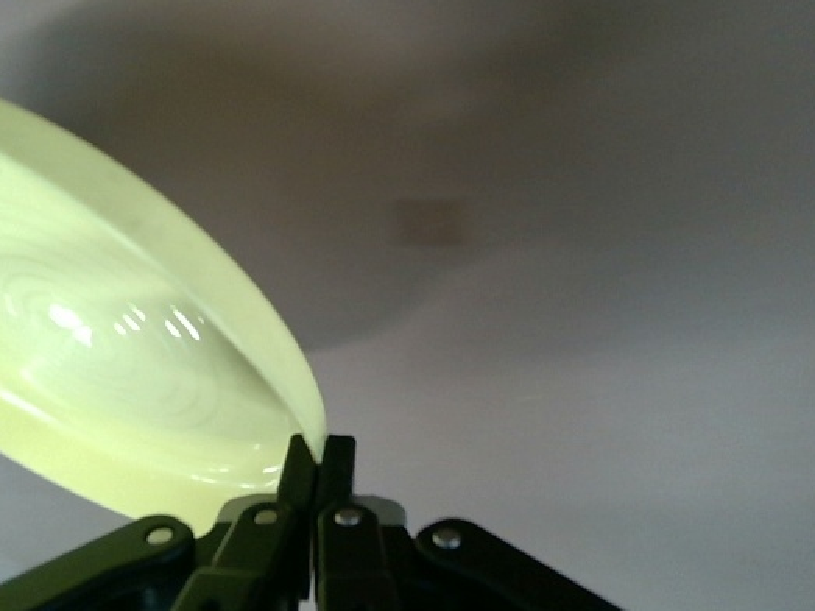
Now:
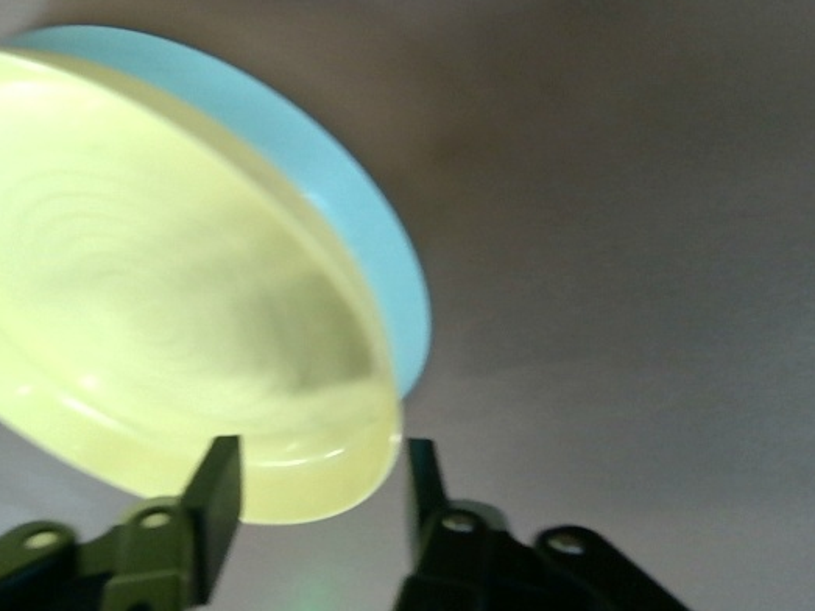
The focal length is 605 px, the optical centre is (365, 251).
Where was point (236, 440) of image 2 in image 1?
on the gripper
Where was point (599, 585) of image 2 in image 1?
on the gripper
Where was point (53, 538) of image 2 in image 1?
on the gripper
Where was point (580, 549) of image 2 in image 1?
on the gripper
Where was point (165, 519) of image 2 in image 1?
on the gripper
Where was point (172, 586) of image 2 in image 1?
on the gripper
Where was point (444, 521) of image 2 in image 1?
on the gripper
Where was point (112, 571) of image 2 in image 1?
on the gripper
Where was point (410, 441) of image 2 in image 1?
on the gripper
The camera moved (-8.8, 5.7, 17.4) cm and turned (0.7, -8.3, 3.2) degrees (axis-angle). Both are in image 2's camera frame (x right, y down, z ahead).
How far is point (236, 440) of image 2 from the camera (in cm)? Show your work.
Match in image 1: it moves with the camera, so can't triangulate
Depth by eye ≈ 15.5 cm
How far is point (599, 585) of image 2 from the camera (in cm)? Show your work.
Match in image 1: it moves with the camera, so can't triangulate
Depth by eye ≈ 9.7 cm
